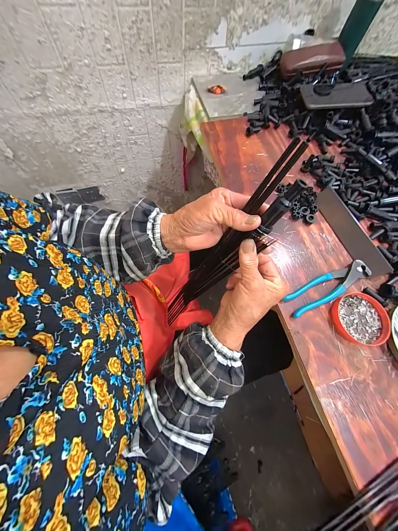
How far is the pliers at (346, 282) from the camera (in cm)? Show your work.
Edge pixels: (291, 314), (370, 270)
True size across the line of sight ~ 15.4 cm
Apparent size = sqrt((370 - 291)**2 + (314 - 270)**2) = 90 px
Focal length ~ 190 px
Depth = focal length * true size / apparent size = 190 * 15.4 / 90 = 32.5 cm
